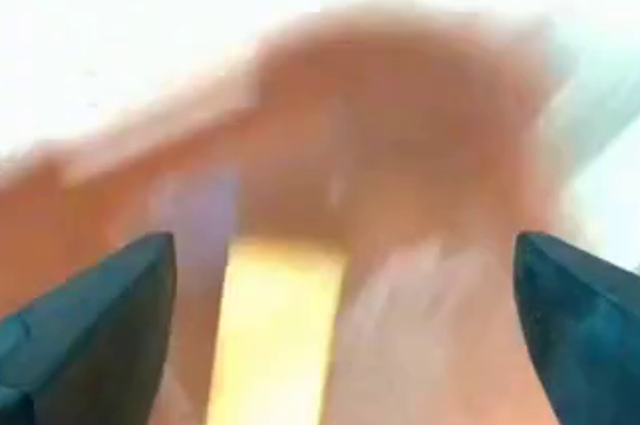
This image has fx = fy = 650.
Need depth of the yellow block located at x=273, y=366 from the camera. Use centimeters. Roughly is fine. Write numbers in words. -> seventeen centimetres
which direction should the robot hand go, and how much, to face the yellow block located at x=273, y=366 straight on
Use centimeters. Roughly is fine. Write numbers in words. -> left by two centimetres and down by five centimetres
